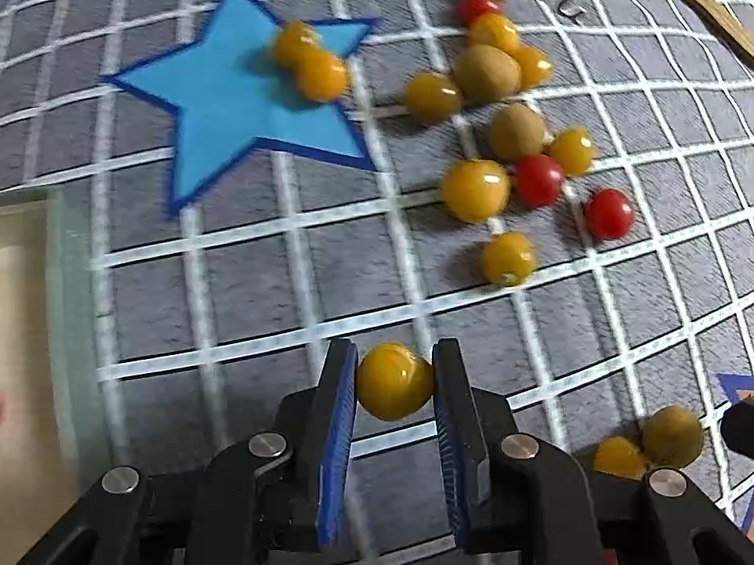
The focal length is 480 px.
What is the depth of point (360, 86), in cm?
20.6
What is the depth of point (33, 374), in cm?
13.8
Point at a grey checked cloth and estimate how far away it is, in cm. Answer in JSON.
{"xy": [218, 307], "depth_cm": 16.3}
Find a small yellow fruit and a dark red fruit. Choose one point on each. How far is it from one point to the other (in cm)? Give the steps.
Small yellow fruit: at (509, 257), depth: about 16.8 cm
Dark red fruit: at (610, 215), depth: about 18.2 cm
Difference across the image: about 4.9 cm
Depth difference = 18.2 - 16.8 = 1.4 cm
Total distance = sqrt(difference across the image^2 + depth difference^2) = sqrt(4.9^2 + 1.4^2) = 5.1 cm
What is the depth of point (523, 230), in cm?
19.0
